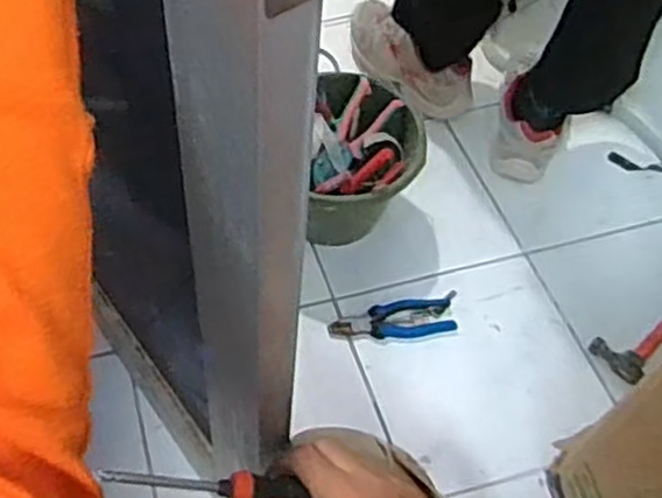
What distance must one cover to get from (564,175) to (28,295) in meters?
1.155

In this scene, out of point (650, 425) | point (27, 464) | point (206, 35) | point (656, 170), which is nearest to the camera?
point (27, 464)

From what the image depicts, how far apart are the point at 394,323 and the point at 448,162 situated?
319 mm

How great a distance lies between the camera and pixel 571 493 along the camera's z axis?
0.981 m

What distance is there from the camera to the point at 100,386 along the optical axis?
42.19 inches

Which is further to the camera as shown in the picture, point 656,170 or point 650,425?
point 656,170

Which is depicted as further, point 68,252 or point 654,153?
point 654,153

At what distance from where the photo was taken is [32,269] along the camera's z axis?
0.300 m

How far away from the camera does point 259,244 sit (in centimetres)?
45.6

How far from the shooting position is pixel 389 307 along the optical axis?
1.153 metres

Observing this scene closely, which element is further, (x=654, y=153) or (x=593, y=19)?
(x=654, y=153)

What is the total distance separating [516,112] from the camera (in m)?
1.274

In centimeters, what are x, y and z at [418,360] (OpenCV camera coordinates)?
(11.6, 14.9, 113.1)

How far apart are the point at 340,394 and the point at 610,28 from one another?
630mm

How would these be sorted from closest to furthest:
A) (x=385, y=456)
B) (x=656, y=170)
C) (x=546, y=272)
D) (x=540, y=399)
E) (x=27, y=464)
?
(x=27, y=464) < (x=385, y=456) < (x=540, y=399) < (x=546, y=272) < (x=656, y=170)

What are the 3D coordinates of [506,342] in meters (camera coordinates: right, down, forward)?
(0.237, 0.125, 1.158)

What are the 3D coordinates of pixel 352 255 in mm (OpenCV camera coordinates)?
(30, 9, 1215)

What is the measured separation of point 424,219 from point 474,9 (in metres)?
0.325

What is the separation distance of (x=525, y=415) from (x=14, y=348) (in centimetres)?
89.7

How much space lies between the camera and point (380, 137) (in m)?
1.184

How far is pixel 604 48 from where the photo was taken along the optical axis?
1.174m

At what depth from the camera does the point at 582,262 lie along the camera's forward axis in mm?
1233

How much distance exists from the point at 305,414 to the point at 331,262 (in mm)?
223
